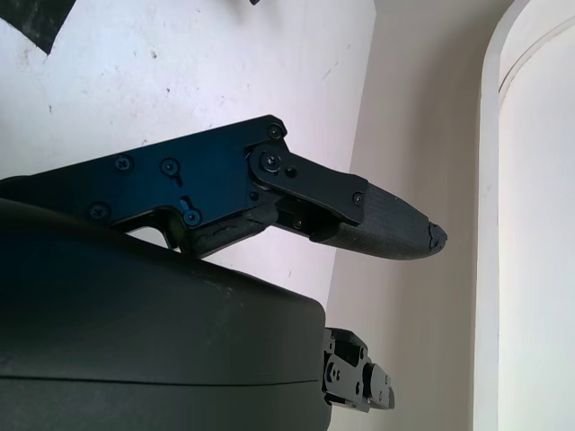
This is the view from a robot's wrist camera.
how far is it the spot at pixel (451, 75) to the spot at pixel (320, 132)
Measure in inches. 19.2
What's the z-distance of the spot at pixel (473, 77) from the camera (inches)? 33.6
Is the spot at pixel (206, 39) or is the spot at pixel (281, 79) the farther one from the camera? spot at pixel (281, 79)
Give an estimate of the distance between the spot at pixel (473, 77) and the spot at pixel (281, 79). Measure in inches. 24.7
Need the closer of the spot at pixel (320, 132) and the spot at pixel (192, 142) to the camera. spot at pixel (192, 142)
Camera-to-spot at pixel (479, 285) range (inches)? 23.6
Depth of the spot at pixel (451, 75) from the viewer (inches)? 33.8
